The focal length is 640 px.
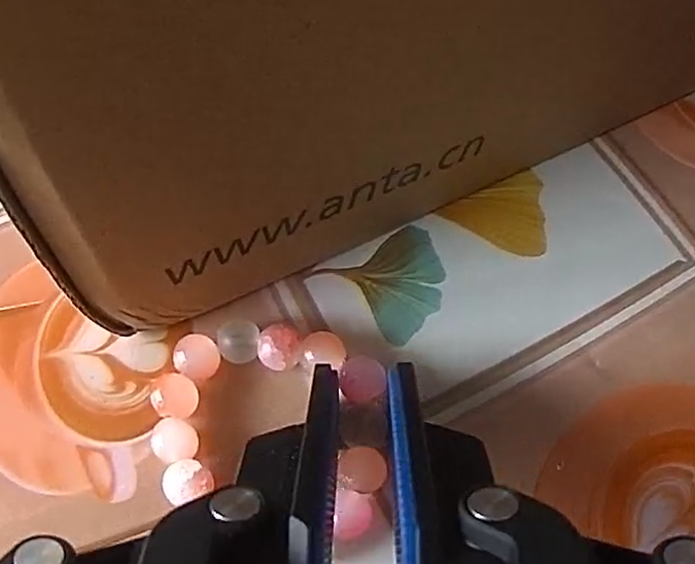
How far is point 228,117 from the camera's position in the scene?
0.322 ft

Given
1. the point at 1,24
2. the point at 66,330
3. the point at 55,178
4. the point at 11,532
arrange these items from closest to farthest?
the point at 1,24, the point at 55,178, the point at 11,532, the point at 66,330

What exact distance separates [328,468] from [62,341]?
82 mm

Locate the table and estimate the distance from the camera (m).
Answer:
(628,235), 0.155 m

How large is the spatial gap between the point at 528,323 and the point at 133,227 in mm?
89

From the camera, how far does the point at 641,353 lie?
5.43 inches

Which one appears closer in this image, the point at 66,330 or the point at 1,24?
the point at 1,24

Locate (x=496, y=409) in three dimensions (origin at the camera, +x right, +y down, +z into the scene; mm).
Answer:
(32, 28, 132)

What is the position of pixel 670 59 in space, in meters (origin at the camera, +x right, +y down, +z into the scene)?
(0.093, -0.063, 0.157)

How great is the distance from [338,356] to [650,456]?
73mm

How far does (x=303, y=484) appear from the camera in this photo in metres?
0.088

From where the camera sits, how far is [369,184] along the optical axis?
13.4 cm

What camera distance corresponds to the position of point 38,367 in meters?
0.137

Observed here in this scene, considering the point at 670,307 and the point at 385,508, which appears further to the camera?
the point at 670,307

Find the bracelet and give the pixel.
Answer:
[247, 399]

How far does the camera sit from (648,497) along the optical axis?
121 millimetres

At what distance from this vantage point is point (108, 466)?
0.413 ft

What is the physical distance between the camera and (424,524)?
8.0 centimetres

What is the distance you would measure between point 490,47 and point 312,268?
0.216ft

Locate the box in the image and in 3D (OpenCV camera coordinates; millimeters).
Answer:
(360, 8), at (2, -42, 92)
